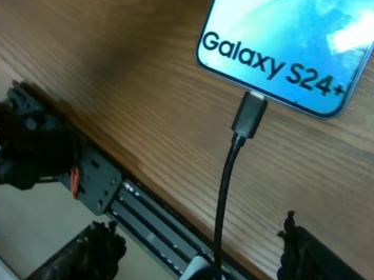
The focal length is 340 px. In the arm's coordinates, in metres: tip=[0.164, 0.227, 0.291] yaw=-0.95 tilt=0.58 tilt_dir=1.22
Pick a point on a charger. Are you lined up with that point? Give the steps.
Charger: at (250, 119)
Where the gripper would land: (299, 161)
Gap right in the image ≈ -0.003 m
Gap up in the image ≈ 0.037 m
Image right, in the arm's axes = (cos(yaw), sin(yaw)) = (cos(-0.95), sin(-0.95)) = (0.582, -0.813)
Image up, in the arm's axes = (-sin(yaw), cos(yaw)) = (0.813, 0.582)
Move = gap right · image right + gap up · image up = -0.003 · (0.582, -0.813) + 0.037 · (0.813, 0.582) = (0.028, 0.024) m
Target = tip + move = (0.164, 0.227) + (0.028, 0.024) = (0.192, 0.251) m
Length of the move = √(0.028² + 0.024²) = 0.037 m
Lined up (within 0.02 m)? 0.037 ≥ 0.02, so no
